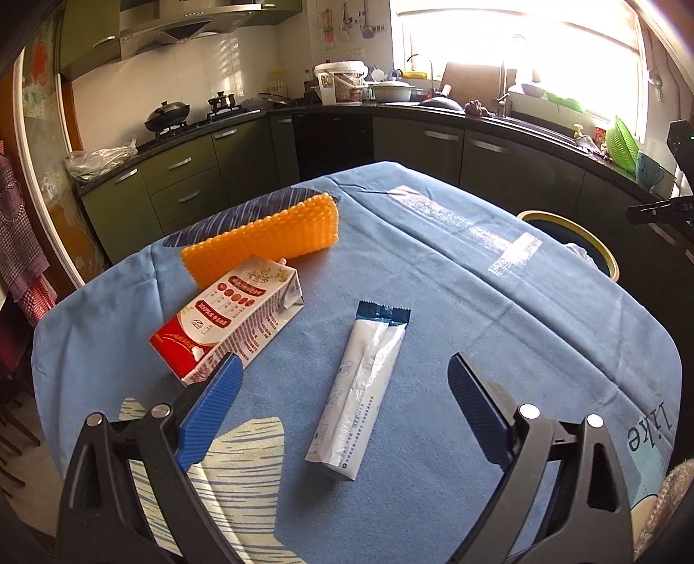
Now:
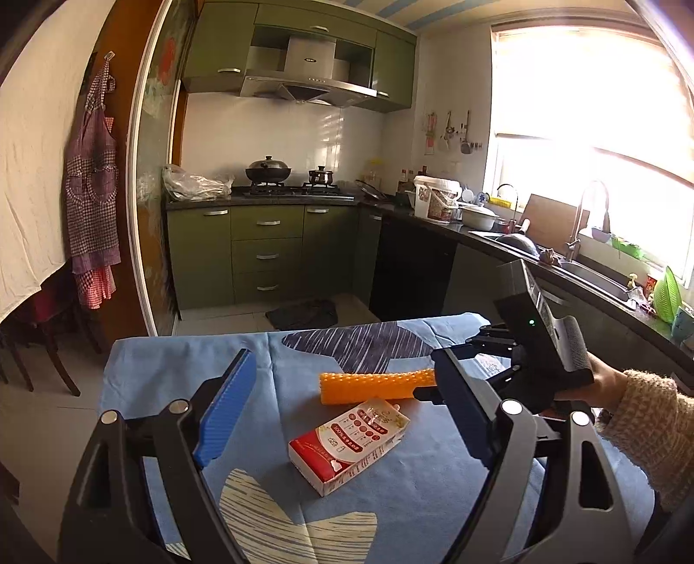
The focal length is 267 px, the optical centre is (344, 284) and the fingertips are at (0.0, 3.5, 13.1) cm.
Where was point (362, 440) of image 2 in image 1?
[233, 311]
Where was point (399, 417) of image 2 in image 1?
[282, 270]
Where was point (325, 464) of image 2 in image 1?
[186, 354]
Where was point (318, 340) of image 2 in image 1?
[199, 228]
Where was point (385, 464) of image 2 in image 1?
[284, 341]
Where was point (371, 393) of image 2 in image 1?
[243, 253]
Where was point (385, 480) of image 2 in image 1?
[286, 365]
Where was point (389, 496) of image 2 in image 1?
[295, 386]
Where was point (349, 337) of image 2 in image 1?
[234, 213]
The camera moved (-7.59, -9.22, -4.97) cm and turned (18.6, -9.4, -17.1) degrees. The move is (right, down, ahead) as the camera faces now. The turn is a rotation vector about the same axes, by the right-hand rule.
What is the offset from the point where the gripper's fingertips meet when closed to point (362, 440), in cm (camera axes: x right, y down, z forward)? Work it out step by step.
In image 1: (233, 311)
Lens distortion: too large to triangulate
Estimated depth ≈ 21.8 cm
Right of the camera ≈ 1.7 cm
Down from the camera ≈ 14.5 cm
Offset = (right, down, depth) - fingertips = (1.7, 14.5, 21.8) - (0.0, 3.5, 13.1) = (1.7, 11.0, 8.7) cm
Would the fingertips close on that exact spot? no
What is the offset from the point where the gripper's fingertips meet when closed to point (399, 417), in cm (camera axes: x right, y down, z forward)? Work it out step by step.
In image 1: (282, 270)
Lens distortion: too large to triangulate
Estimated depth ≈ 24.7 cm
Right of the camera ≈ 5.7 cm
Down from the camera ≈ 13.8 cm
Offset = (right, down, depth) - fingertips = (5.7, 13.8, 24.7) - (0.0, 3.5, 13.1) = (5.7, 10.3, 11.6) cm
Would the fingertips close on that exact spot? no
